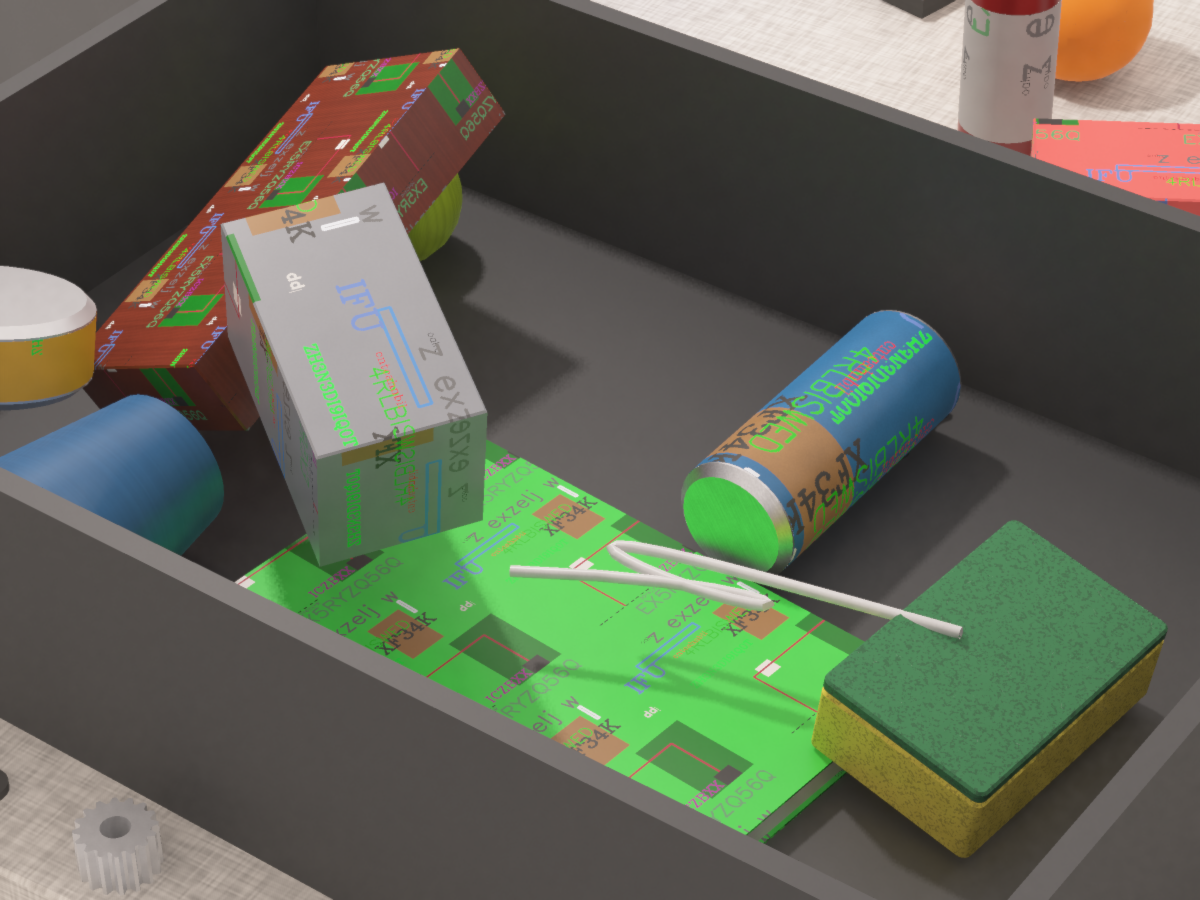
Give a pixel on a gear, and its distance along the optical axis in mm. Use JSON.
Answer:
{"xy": [118, 846], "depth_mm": 1134}

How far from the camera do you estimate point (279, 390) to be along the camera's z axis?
46.38 inches

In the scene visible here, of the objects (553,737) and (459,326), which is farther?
(459,326)

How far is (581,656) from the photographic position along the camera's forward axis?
47.88 inches

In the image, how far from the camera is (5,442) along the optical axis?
1.349m

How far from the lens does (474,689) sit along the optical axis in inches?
47.32

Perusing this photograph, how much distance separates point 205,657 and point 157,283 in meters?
0.266

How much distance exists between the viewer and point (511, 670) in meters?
1.210

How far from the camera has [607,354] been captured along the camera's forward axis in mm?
1393

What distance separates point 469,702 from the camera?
104.2 cm

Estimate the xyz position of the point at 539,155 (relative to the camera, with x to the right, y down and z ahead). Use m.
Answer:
(-0.028, -0.134, 1.459)

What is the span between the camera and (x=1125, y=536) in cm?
128.9

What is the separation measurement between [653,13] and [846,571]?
1.492ft

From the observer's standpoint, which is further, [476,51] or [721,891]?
[476,51]

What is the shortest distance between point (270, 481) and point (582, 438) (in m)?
0.132

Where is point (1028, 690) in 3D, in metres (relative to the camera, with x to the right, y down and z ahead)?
(0.154, 0.086, 1.150)

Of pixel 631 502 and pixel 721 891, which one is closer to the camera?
pixel 721 891

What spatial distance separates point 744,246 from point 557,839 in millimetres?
438
